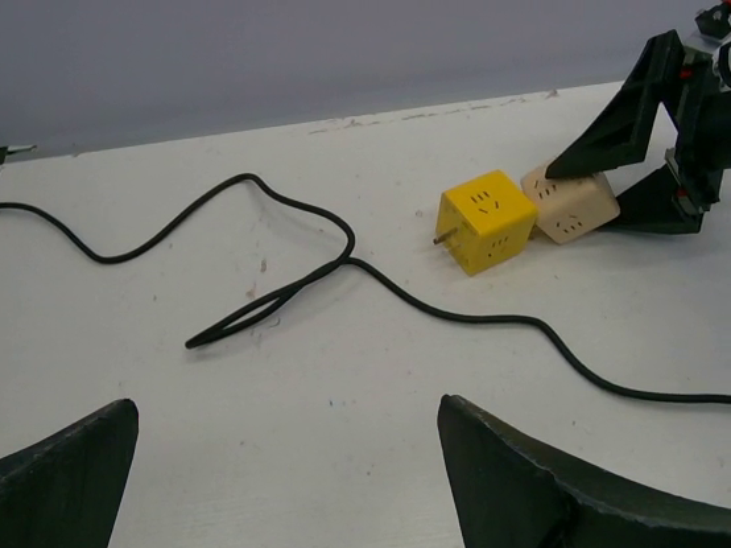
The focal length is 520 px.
Measured across, the yellow cube at (486,217) comes to 81 millimeters.
Going straight from the yellow cube at (486,217) to the beige cube at (574,205) covers 79 millimeters.
Relative to the camera, the yellow cube at (486,217) sits at a depth of 428 millimeters.
